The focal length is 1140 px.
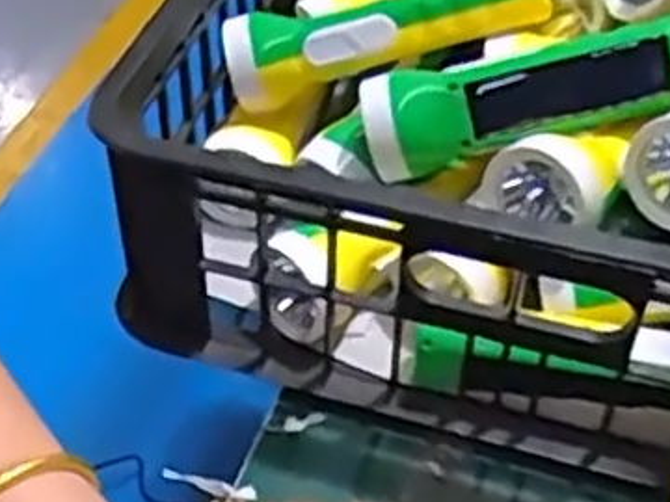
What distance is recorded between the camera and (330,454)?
53.8 centimetres

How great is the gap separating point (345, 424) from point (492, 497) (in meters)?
0.074

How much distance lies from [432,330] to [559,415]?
7.2 centimetres

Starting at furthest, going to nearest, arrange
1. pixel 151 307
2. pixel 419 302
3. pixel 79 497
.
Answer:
pixel 151 307, pixel 419 302, pixel 79 497

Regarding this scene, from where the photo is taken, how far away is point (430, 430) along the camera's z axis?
538mm

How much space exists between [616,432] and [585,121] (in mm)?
144

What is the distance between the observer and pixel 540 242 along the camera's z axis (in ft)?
1.482

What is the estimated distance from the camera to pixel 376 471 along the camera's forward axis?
53.5cm

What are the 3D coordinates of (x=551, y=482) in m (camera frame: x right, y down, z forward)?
(0.096, 0.104, 0.528)

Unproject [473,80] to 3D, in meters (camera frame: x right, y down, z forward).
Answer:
(0.065, -0.081, 0.553)

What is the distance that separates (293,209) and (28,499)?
0.210 metres

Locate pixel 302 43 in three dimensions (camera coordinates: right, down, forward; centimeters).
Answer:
(-1.7, -10.6, 58.4)

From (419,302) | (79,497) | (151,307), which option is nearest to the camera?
(79,497)

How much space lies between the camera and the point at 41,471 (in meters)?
0.314

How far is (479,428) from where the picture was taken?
538mm

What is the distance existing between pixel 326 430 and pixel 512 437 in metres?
0.085

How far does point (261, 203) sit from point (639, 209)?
0.582ft

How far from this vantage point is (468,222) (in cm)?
45.3

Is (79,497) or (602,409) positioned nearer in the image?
(79,497)

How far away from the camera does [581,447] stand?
0.532 meters

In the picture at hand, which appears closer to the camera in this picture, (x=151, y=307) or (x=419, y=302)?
(x=419, y=302)

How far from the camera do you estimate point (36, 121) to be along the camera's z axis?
2090 mm

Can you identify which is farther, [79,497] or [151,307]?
[151,307]
